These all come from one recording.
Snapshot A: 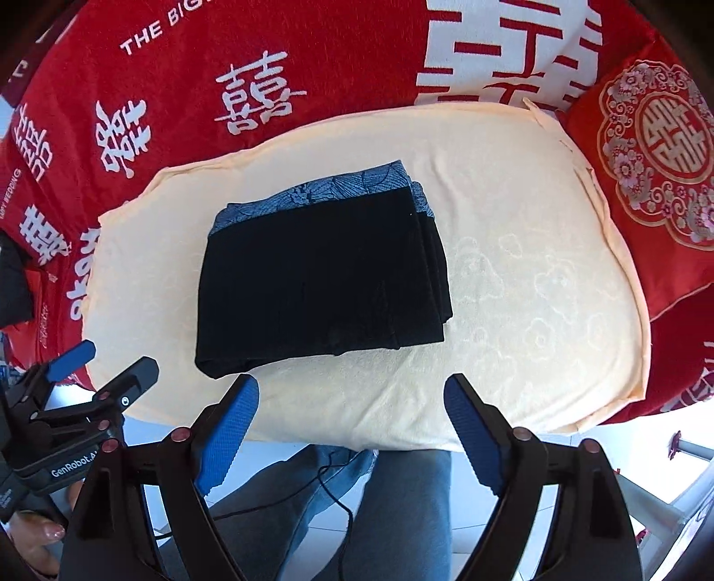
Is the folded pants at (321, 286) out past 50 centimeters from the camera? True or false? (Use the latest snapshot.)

false

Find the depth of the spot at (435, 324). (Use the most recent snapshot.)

22.6 centimeters

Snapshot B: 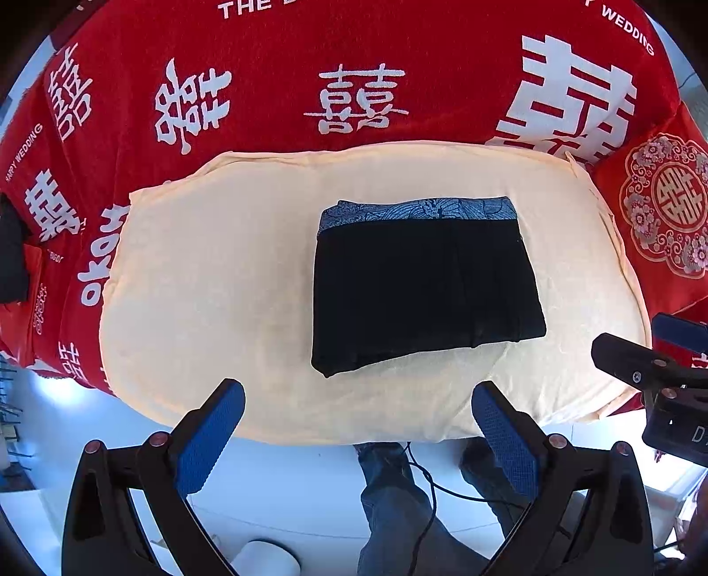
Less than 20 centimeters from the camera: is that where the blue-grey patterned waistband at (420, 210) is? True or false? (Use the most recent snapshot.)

false

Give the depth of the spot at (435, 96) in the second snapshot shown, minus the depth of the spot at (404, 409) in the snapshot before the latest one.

5.1 centimeters

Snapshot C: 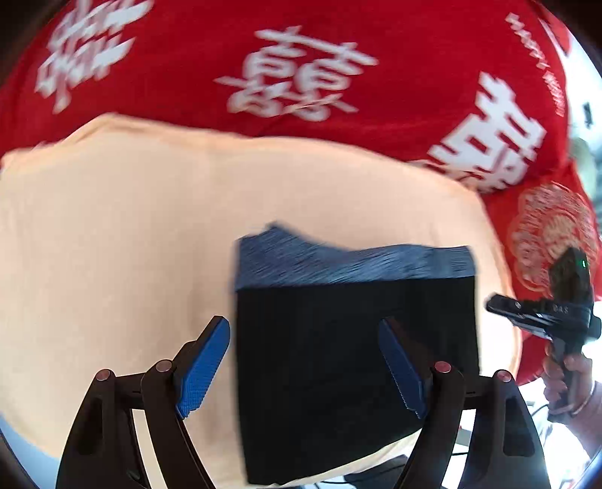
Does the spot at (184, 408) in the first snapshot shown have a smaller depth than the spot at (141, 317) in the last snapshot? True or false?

false

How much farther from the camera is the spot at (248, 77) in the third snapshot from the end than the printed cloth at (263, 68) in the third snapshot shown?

9.0 centimeters

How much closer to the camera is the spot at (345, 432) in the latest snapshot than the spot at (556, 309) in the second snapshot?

19.7 centimeters

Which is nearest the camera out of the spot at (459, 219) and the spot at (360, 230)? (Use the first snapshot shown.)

the spot at (360, 230)

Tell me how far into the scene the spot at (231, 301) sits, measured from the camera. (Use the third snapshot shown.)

22.3 centimeters

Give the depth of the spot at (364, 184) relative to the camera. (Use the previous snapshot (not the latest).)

43.8 centimeters

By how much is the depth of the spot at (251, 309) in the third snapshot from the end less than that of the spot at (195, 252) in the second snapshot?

15.1 centimeters

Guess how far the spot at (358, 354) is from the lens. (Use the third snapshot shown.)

15.7 centimeters

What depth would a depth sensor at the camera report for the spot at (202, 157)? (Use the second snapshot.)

44.5 centimeters

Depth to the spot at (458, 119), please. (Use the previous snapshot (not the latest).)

38.1 centimeters

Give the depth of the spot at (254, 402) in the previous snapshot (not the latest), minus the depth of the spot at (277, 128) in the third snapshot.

7.0 centimeters

